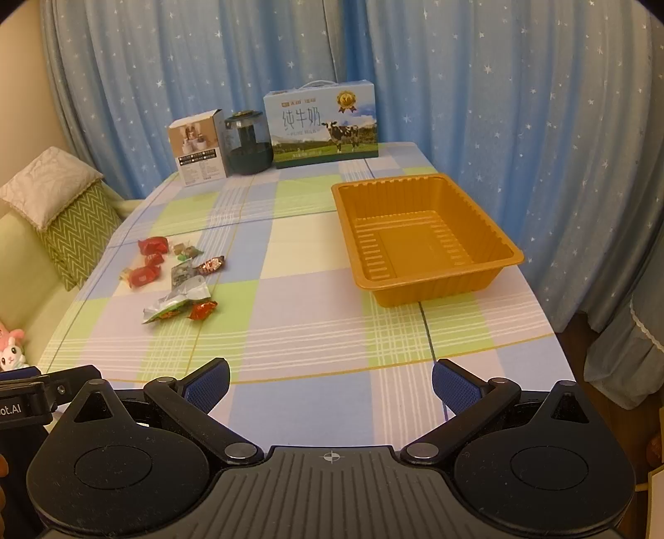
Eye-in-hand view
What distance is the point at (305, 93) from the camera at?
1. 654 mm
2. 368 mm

1

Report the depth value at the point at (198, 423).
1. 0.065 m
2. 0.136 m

1

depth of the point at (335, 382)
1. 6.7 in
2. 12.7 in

2

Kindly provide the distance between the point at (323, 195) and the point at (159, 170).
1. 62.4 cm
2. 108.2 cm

2

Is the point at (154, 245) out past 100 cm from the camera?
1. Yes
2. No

2

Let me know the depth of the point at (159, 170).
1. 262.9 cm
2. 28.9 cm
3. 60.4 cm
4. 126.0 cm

4

